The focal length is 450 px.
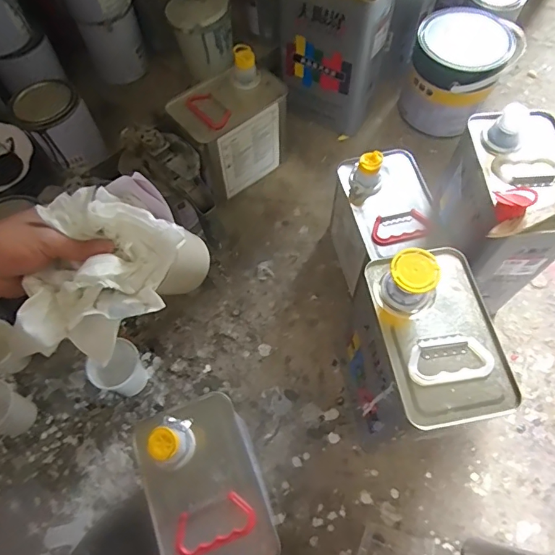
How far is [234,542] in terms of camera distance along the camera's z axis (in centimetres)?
43.9

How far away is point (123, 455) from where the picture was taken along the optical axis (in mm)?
623

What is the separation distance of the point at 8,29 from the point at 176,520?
776 mm

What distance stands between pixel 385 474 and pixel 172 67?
2.653ft

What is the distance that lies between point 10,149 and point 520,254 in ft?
2.379

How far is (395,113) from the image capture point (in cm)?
89.3

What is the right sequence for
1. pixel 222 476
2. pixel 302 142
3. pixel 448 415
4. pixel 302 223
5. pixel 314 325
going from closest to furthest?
pixel 448 415
pixel 222 476
pixel 314 325
pixel 302 223
pixel 302 142

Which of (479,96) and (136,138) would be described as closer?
(136,138)

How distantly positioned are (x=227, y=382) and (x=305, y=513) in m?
0.204

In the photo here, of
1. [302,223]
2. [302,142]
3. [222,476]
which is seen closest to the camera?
[222,476]

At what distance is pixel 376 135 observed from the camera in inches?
33.89

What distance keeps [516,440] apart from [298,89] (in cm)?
68.0

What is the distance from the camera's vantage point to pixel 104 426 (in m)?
0.634

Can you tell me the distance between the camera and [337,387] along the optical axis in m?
0.652

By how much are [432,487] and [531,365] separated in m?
0.230

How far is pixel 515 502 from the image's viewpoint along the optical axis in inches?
23.01

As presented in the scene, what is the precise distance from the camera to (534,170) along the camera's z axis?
0.499m

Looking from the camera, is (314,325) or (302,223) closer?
(314,325)

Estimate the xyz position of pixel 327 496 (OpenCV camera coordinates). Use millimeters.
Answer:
(67, 289, 591)

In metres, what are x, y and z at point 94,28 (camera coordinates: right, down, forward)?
(-0.311, -0.424, 0.762)

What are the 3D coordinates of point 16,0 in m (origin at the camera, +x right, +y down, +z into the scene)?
(-0.399, -0.424, 0.684)

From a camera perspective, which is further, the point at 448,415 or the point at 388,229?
the point at 388,229

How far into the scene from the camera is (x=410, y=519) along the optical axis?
0.580 meters
